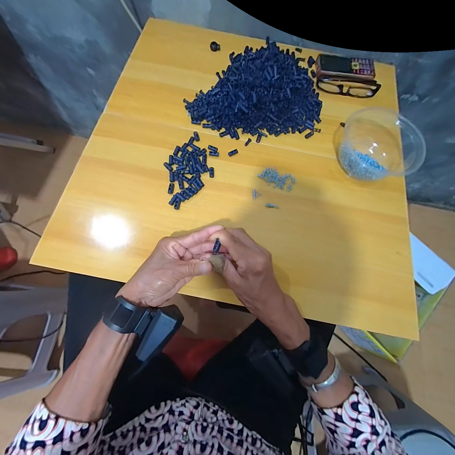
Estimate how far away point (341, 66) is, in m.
0.444
